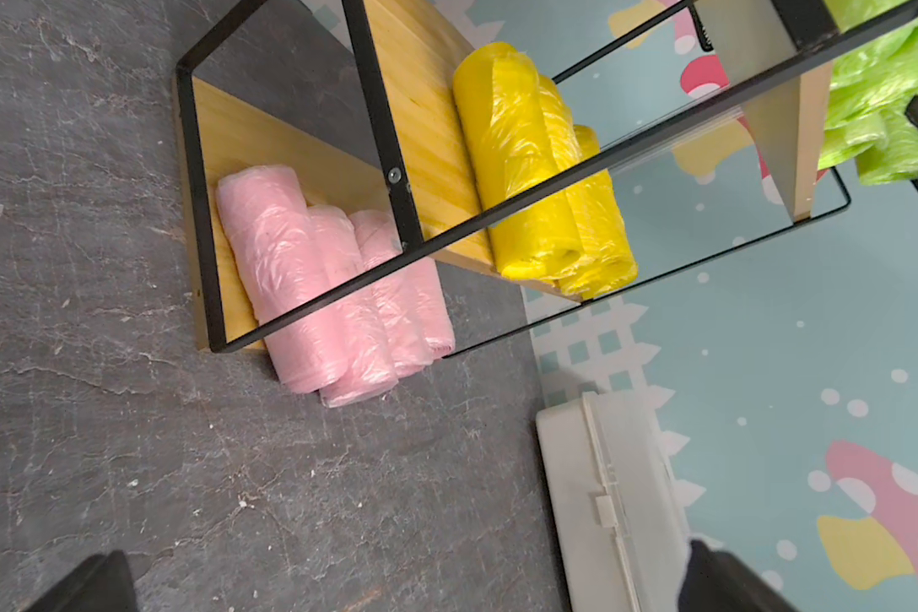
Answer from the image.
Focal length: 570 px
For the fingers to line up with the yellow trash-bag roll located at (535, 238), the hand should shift 7.7 centimetres right.
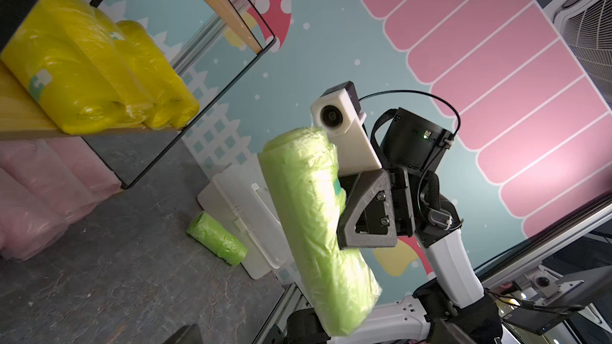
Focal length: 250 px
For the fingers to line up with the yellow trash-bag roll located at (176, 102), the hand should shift 18.1 centimetres left.
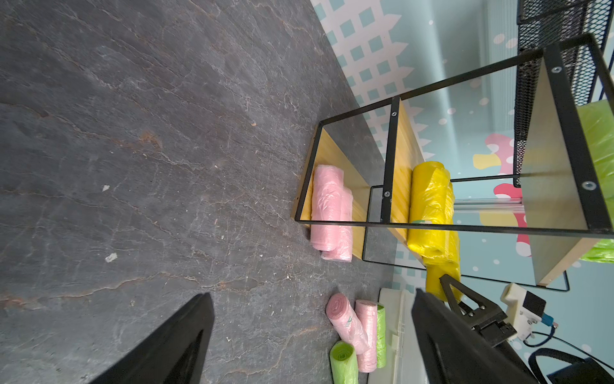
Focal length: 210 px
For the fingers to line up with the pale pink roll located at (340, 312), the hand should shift 6.0 centimetres right.
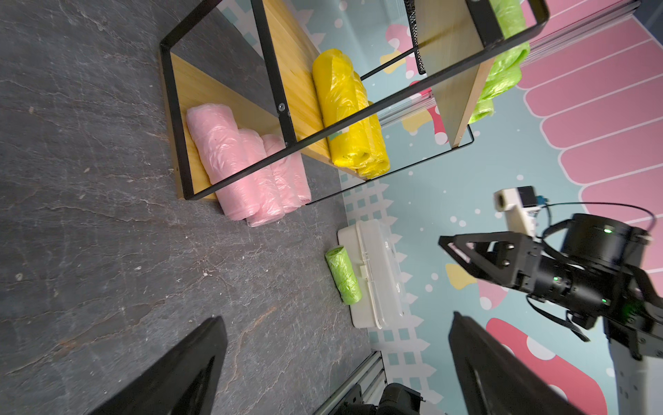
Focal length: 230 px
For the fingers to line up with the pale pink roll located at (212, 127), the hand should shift 15.5 centimetres left.
